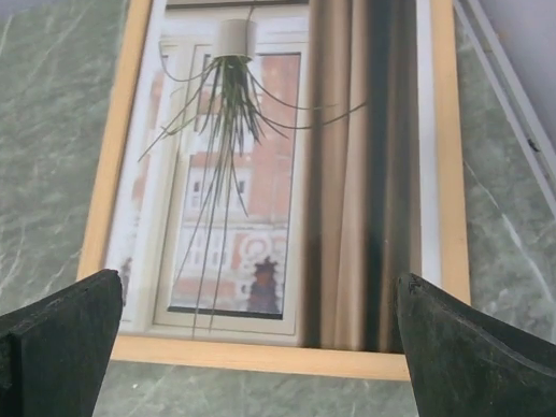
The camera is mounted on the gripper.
the spot at pixel (122,359) further than 37 inches from cam
no

the spot at pixel (10,197) further than 30 inches from cam
no

the dark wispy plant at (233,84) further than 10 inches from cam
yes

the spot at pixel (174,318) further than 10 inches from cam
yes

